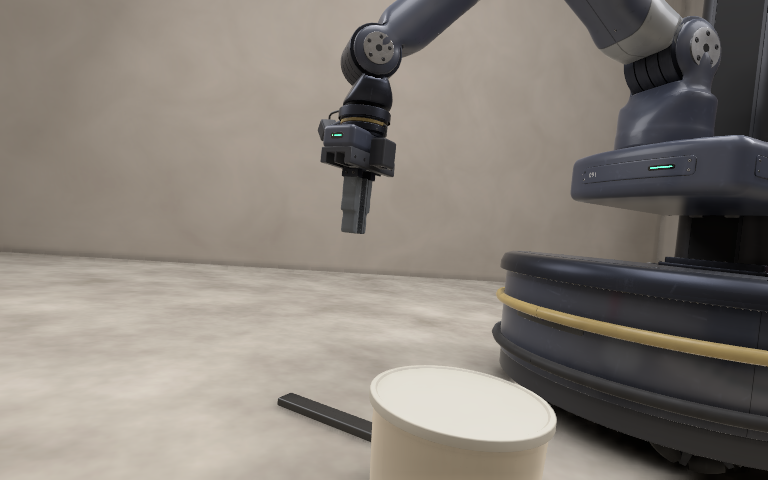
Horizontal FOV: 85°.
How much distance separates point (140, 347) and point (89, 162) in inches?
64.61

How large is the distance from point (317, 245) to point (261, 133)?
0.69m

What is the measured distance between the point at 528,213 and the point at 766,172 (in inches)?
99.06

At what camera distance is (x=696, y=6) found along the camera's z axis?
11.161 ft

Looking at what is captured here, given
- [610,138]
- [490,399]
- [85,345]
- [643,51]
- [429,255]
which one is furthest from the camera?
[610,138]

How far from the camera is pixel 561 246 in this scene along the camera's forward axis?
313.0 centimetres

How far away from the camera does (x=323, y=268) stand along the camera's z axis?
2.46 m

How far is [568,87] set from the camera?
307.1 centimetres

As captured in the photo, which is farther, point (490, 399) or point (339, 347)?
point (339, 347)

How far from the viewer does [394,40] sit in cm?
53.0

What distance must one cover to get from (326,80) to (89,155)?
4.143 ft

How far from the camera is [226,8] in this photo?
86.16 inches

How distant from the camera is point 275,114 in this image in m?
2.31

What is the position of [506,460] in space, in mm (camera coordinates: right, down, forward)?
(93, 168, 317)

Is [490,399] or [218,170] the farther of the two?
[218,170]

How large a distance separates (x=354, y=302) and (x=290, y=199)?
105.1cm

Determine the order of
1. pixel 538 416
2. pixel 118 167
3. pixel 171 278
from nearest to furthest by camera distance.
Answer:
pixel 538 416 < pixel 171 278 < pixel 118 167

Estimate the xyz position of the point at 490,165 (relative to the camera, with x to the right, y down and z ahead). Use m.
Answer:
(0.728, -0.509, 2.855)

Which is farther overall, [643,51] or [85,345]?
[85,345]

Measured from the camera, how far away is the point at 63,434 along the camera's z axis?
47.4cm

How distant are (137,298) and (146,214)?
105.0cm

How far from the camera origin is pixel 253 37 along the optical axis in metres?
2.25

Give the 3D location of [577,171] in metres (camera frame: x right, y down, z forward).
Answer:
(0.352, -0.125, 0.759)
